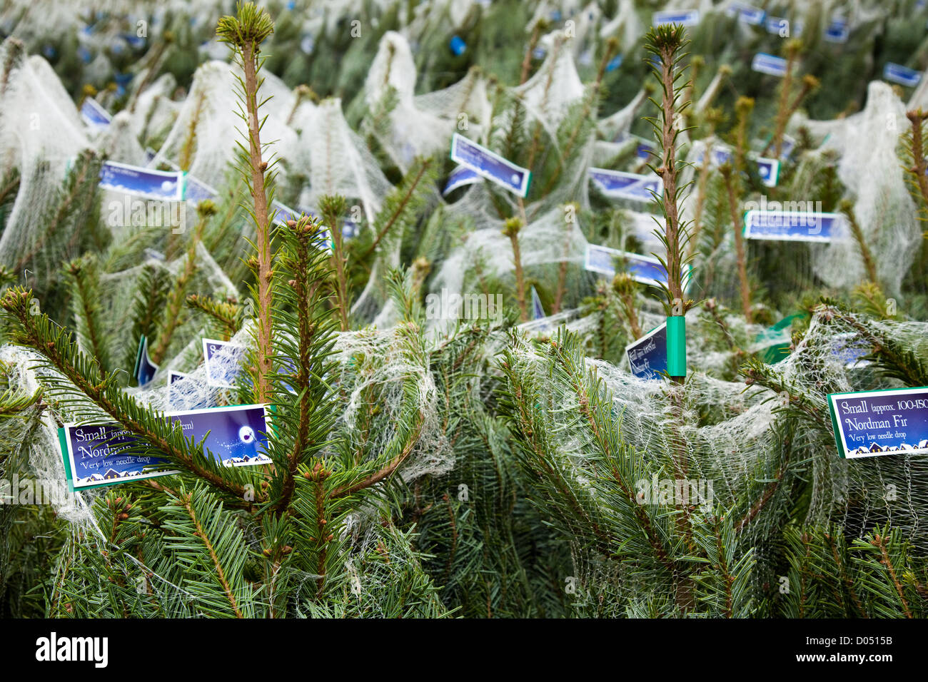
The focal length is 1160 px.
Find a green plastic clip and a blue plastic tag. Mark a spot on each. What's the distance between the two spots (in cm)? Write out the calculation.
Green plastic clip: pixel (677, 346), depth ≈ 79.1 cm
Blue plastic tag: pixel (794, 225), depth ≈ 124.9 cm
Gap across the image ≈ 24.5 cm
Depth gap = 124.9 − 79.1 = 45.8 cm
Total distance = √(gap across the image² + depth gap²) = √(24.5² + 45.8²) = 51.9 cm
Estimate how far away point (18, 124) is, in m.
1.26
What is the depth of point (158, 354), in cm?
103.1
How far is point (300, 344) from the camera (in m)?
0.71
